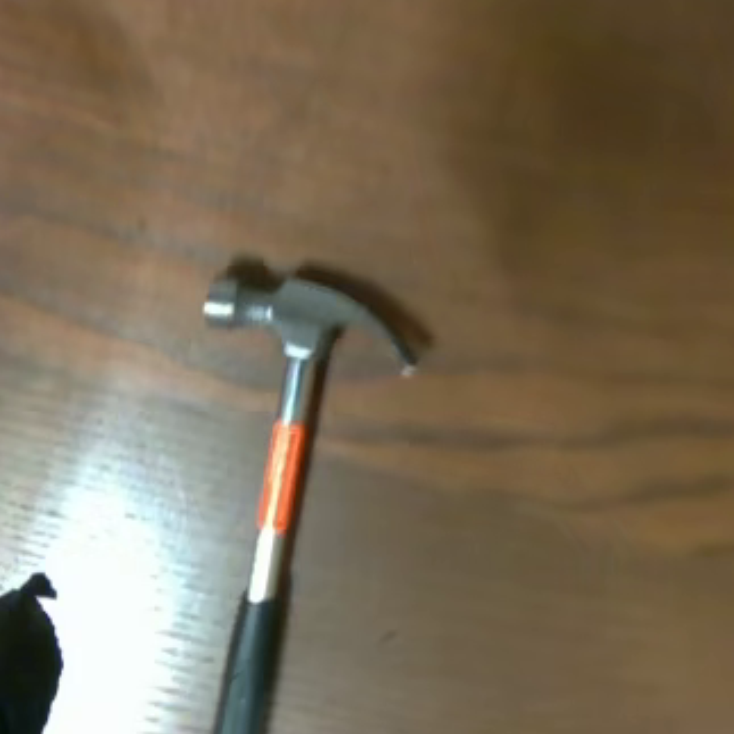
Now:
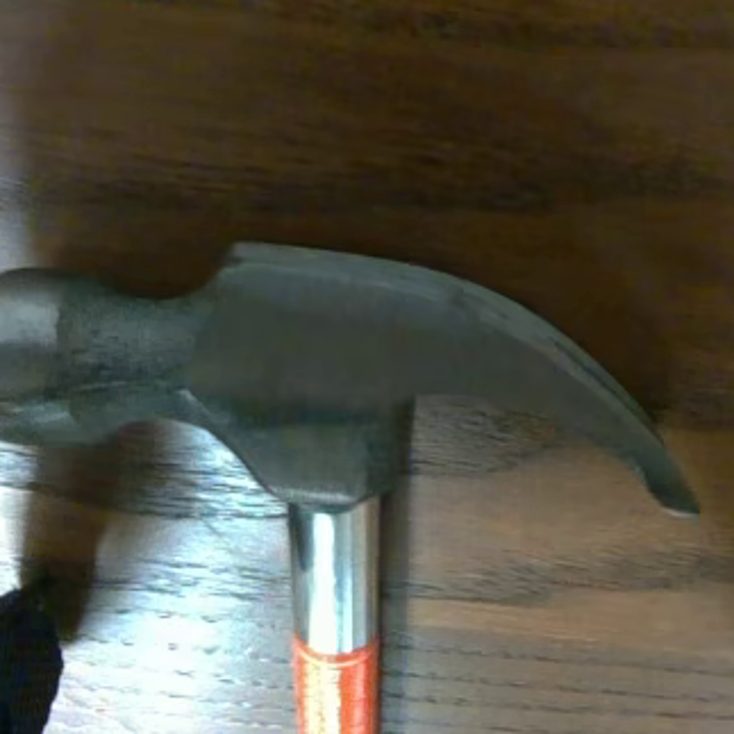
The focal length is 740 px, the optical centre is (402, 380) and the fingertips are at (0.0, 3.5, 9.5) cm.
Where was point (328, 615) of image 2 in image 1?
[291, 405]
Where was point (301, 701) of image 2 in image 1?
[272, 450]
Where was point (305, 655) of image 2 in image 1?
[279, 425]
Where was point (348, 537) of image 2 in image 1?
[303, 374]
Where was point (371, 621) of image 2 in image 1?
[307, 418]
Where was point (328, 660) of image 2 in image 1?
[286, 428]
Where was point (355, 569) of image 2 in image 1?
[304, 388]
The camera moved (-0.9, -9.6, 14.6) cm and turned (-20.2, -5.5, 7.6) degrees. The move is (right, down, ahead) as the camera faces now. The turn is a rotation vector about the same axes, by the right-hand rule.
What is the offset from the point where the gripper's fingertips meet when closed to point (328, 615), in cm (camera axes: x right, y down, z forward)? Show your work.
Same point in image 1: (291, 405)
Lens distortion: small
Corrected for the turn = (291, 405) rotated by (20.2, 5.5, -7.6) degrees = (346, 148)
Disparity in y = 148 - 615 = -467 px
Pixels from centre = 148 - 380 = -232 px
Depth = (focal length * move down - pixels from centre * move ahead) / disparity = (740 * (-9.6) - (-232) * 14.6) / (-467) = (-7104 - (-3387.2)) / (-467) = -3716.8 / (-467) = 8.0 cm
Right of the camera = (x - centre x) * depth / focal length = (328 - 402) * 8.0 / 740 = -0.8 cm
Down from the camera = (y - centre y) * depth / focal length = (615 - 380) * 8.0 / 740 = 2.5 cm
From the fingertips = (right, down, depth) - fingertips = (-0.8, 2.5, 8.0) - (0.0, 3.5, 9.5) = (-0.8, -1.0, -1.5) cm
Between the fingers? maybe
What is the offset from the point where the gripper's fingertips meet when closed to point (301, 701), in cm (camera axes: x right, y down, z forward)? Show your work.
Same point in image 1: (272, 450)
Lens distortion: small
Corrected for the turn = (272, 450) rotated by (20.2, 5.5, -7.6) degrees = (335, 198)
Disparity in y = 198 - 701 = -503 px
Pixels from centre = 198 - 380 = -182 px
Depth = (focal length * move down - pixels from centre * move ahead) / disparity = (740 * (-9.6) - (-182) * 14.6) / (-503) = (-7104 - (-2657.2)) / (-503) = -4446.8 / (-503) = 8.8 cm
Right of the camera = (x - centre x) * depth / focal length = (301 - 402) * 8.8 / 740 = -1.2 cm
Down from the camera = (y - centre y) * depth / focal length = (701 - 380) * 8.8 / 740 = 3.8 cm
From the fingertips = (right, down, depth) - fingertips = (-1.2, 3.8, 8.8) - (0.0, 3.5, 9.5) = (-1.2, 0.3, -0.7) cm
Between the fingers? yes
